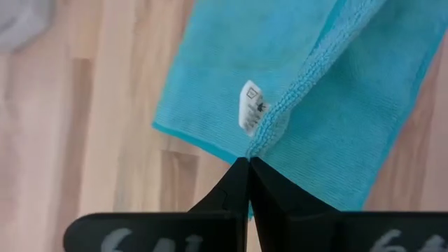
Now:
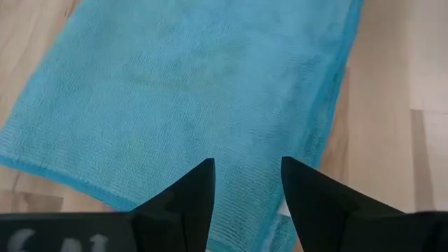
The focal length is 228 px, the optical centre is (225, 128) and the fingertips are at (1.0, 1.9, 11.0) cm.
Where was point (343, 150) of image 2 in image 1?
[426, 121]
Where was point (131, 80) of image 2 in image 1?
[236, 66]
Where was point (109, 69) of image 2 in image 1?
[220, 60]
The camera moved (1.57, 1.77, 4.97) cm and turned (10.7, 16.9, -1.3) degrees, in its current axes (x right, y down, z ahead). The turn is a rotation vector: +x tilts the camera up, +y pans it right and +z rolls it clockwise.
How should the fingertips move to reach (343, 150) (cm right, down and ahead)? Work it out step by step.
Match in image 1: (426, 121)
Lens distortion: small
Without the rotation = (426, 121) rotated by (-10.7, -16.9, 1.3) degrees = (330, 165)
Disparity in y = 165 - 150 = 15 px
Pixels from centre = 165 - 128 = 37 px
Depth = (focal length * move down - pixels from centre * move ahead) / disparity = (228 * 1.77 - 37 * 4.97) / 15 = (403.56 - 183.89) / 15 = 219.67 / 15 = 14.6 cm
Right of the camera = (x - centre x) * depth / focal length = (343 - 225) * 14.6 / 228 = 7.6 cm
Down from the camera = (y - centre y) * depth / focal length = (150 - 128) * 14.6 / 228 = 1.4 cm
From the fingertips = (right, down, depth) - fingertips = (7.6, 1.4, 14.6) - (1.0, 1.9, 11.0) = (6.6, -0.5, 3.6) cm
Would the fingertips close on that exact spot? no
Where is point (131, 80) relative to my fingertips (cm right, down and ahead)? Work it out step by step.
Match in image 1: (236, 66)
Lens distortion: small
Without the rotation = (236, 66) rotated by (-10.7, -16.9, 1.3) degrees = (169, 109)
Disparity in x = 169 - 131 = 38 px
Pixels from centre = 169 - 225 = -56 px
Depth = (focal length * move right - pixels from centre * move ahead) / disparity = (228 * 1.57 - (-56) * 4.97) / 38 = (357.96 - (-278.32)) / 38 = 636.28 / 38 = 16.7 cm
Right of the camera = (x - centre x) * depth / focal length = (131 - 225) * 16.7 / 228 = -6.9 cm
Down from the camera = (y - centre y) * depth / focal length = (80 - 128) * 16.7 / 228 = -3.5 cm
From the fingertips = (right, down, depth) - fingertips = (-6.9, -3.5, 16.7) - (1.0, 1.9, 11.0) = (-7.9, -5.4, 5.7) cm
Would the fingertips close on that exact spot? no
